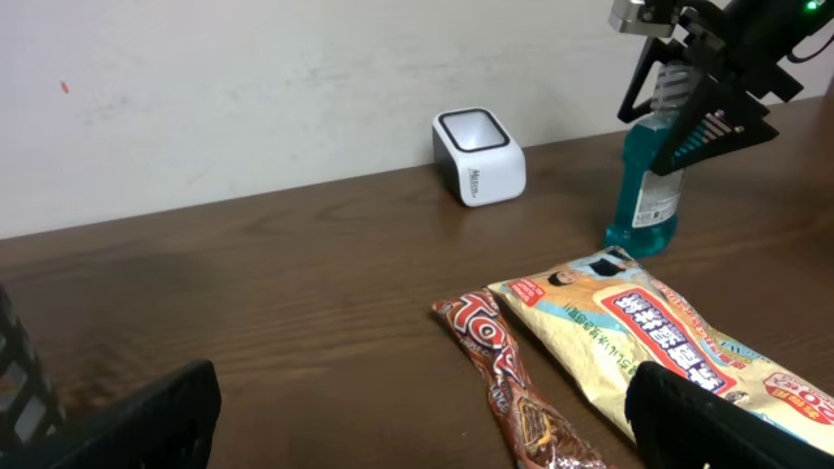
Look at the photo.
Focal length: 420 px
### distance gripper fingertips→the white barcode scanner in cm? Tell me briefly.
The straight-line distance between the gripper tips and the white barcode scanner is 42.6 centimeters.

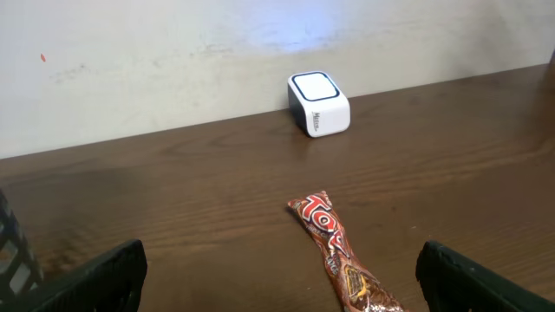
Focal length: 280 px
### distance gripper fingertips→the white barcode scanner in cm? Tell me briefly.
The straight-line distance between the gripper tips and the white barcode scanner is 42.7 centimeters.

